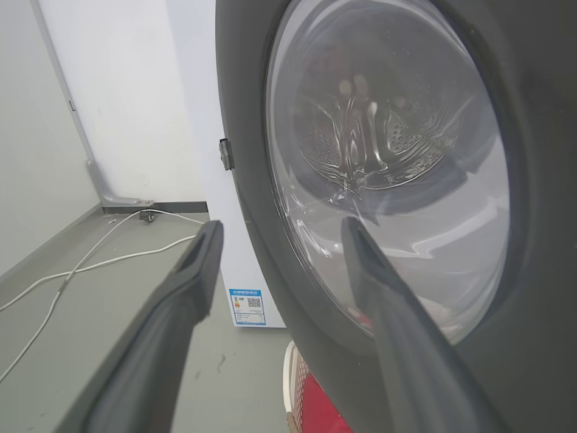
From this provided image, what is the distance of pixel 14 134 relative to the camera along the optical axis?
870mm

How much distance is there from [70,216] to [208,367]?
0.832 m

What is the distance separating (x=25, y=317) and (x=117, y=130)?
2.209 feet

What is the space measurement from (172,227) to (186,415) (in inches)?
29.16

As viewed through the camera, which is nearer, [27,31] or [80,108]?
[27,31]

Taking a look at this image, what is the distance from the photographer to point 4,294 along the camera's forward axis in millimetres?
901

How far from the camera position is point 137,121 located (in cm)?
108.2

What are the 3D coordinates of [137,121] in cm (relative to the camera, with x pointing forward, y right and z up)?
(108.4, -55.2, 34.6)

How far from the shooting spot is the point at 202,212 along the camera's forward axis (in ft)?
4.074

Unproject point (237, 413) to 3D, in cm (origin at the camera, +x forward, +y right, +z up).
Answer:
(56.2, -9.6, -36.7)

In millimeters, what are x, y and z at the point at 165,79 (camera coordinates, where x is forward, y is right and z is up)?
(996, -416, 464)

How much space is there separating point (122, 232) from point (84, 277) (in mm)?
251

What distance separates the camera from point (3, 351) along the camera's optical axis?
0.721 metres

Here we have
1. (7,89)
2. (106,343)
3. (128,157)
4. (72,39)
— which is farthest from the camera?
(128,157)

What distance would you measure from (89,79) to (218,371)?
1046 mm

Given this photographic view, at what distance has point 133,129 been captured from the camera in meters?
1.101

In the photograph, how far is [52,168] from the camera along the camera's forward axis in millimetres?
1005

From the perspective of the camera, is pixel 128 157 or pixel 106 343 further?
pixel 128 157

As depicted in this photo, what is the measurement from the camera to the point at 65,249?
109.6 centimetres

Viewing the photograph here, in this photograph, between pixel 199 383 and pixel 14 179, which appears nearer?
pixel 199 383

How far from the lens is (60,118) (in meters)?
1.025

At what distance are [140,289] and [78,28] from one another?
0.865 m

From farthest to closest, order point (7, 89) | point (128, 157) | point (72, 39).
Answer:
1. point (128, 157)
2. point (72, 39)
3. point (7, 89)
